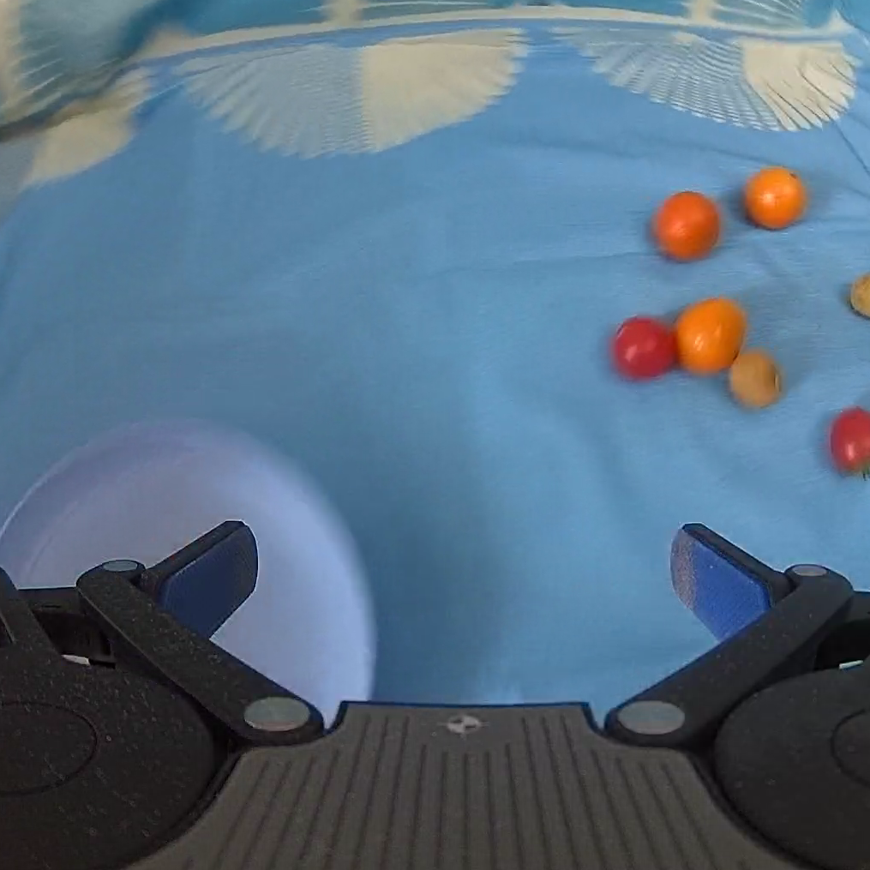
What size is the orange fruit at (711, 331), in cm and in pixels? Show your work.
True span ≈ 3.6 cm
Edges: (711, 299), (711, 374)
Span in the image = 374 - 299 = 75 px
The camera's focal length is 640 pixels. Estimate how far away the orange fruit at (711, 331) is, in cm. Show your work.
Distance = focal length × true span / span in the image = 640 × 3.6 / 75 = 30.7 cm
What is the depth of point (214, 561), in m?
0.116
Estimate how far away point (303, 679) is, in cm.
22.5
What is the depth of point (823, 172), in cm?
37.3
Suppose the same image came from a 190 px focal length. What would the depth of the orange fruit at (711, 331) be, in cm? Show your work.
Distance = focal length × true span / span in the image = 190 × 3.6 / 75 = 9.1 cm
